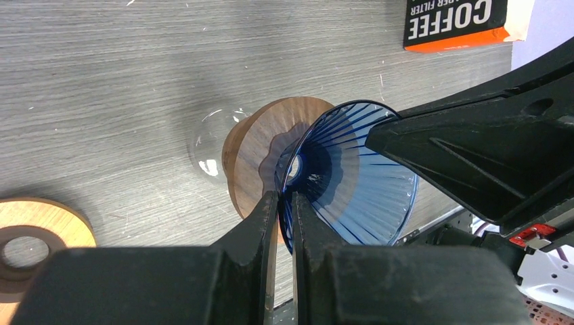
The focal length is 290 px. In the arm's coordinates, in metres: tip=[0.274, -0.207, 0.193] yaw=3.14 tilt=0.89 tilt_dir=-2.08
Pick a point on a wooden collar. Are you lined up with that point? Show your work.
Wooden collar: pixel (260, 142)
Spot straight below the gripper: (253, 187)
Error right in the picture ≈ 0.004 m
Error up in the picture ≈ 0.027 m
Picture right, in the arm's axes = (cos(yaw), sin(yaw)) = (cos(3.14), sin(3.14)) = (-1.000, 0.002)
Picture up, in the arm's axes = (-sin(yaw), cos(yaw)) = (-0.002, -1.000)
Move = error right × picture right + error up × picture up = 0.004 × (-1.000, 0.002) + 0.027 × (-0.002, -1.000) = (-0.004, -0.027) m
Target = tip + move = (0.274, -0.207) + (-0.004, -0.027) = (0.270, -0.234) m
Distance to move = √((-0.004)² + (-0.027)²) = 0.027 m
Lined up (within 0.02 m)? 0.027 ≥ 0.02, so no
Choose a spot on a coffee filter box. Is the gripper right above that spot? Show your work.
Coffee filter box: pixel (460, 20)
Spot straight below the gripper: (253, 187)
Error right in the picture ≈ 0.302 m
Error up in the picture ≈ 0.166 m
Picture right, in the arm's axes = (cos(yaw), sin(yaw)) = (cos(3.14), sin(3.14)) = (-1.000, 0.002)
Picture up, in the arm's axes = (-sin(yaw), cos(yaw)) = (-0.002, -1.000)
Move = error right × picture right + error up × picture up = 0.302 × (-1.000, 0.002) + 0.166 × (-0.002, -1.000) = (-0.302, -0.165) m
Target = tip + move = (0.274, -0.207) + (-0.302, -0.165) = (-0.028, -0.372) m
Distance to move = √((-0.302)² + (-0.165)²) = 0.344 m
Lined up (within 0.02 m)? 0.344 ≥ 0.02, so no
